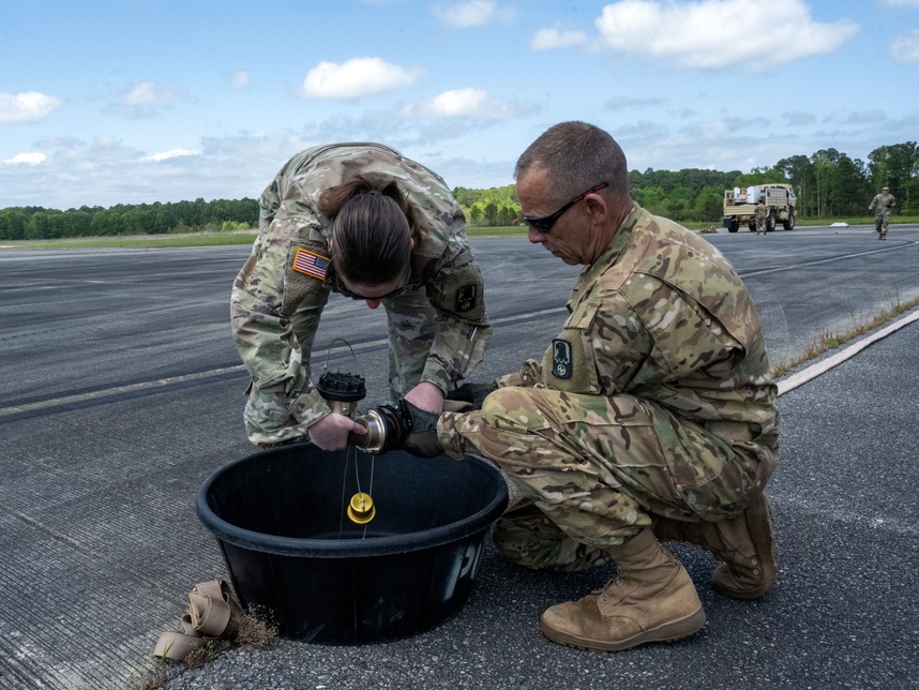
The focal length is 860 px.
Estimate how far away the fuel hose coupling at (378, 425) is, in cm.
274.0
